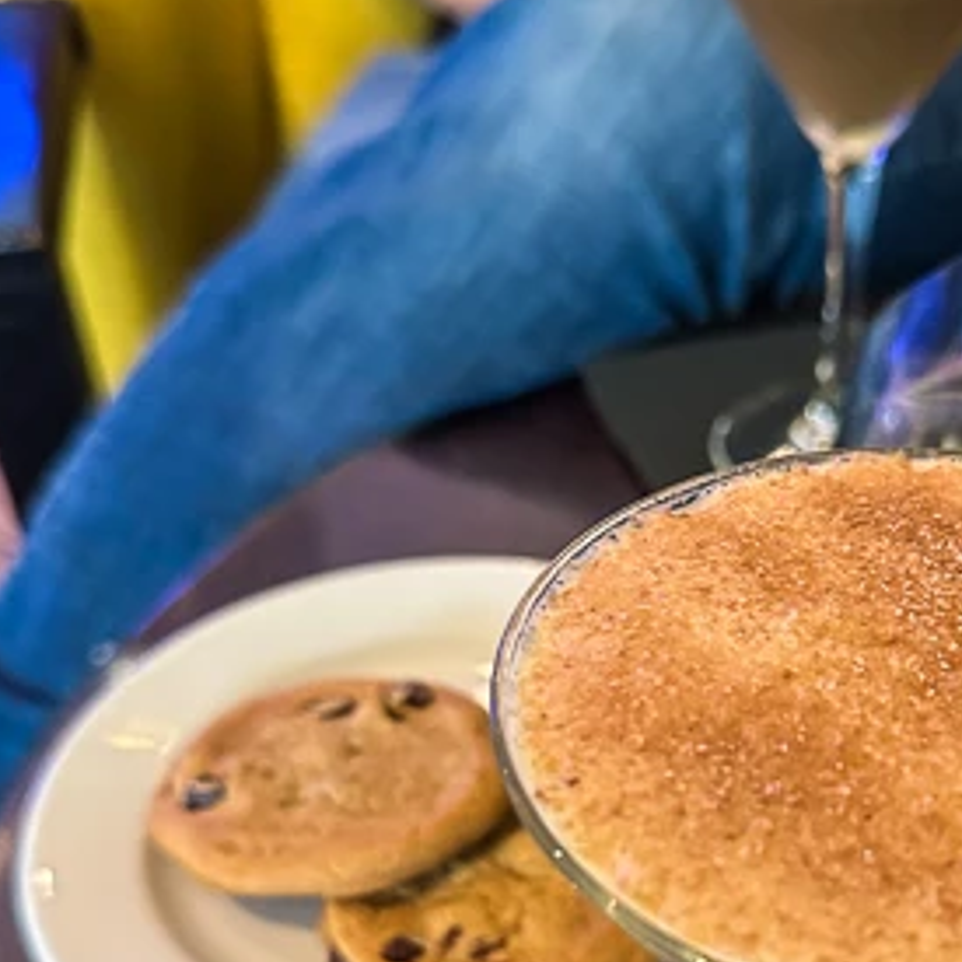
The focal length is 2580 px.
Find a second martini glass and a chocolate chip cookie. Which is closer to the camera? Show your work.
Second martini glass: at (858, 19), depth ≈ 58.0 cm
Chocolate chip cookie: at (330, 788), depth ≈ 50.9 cm
Compare the depths: 50.9 < 58.0
Answer: chocolate chip cookie
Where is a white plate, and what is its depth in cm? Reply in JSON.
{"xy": [267, 956], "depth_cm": 49.9}
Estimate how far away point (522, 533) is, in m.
0.597
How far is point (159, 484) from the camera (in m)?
0.676
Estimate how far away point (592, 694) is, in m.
0.374
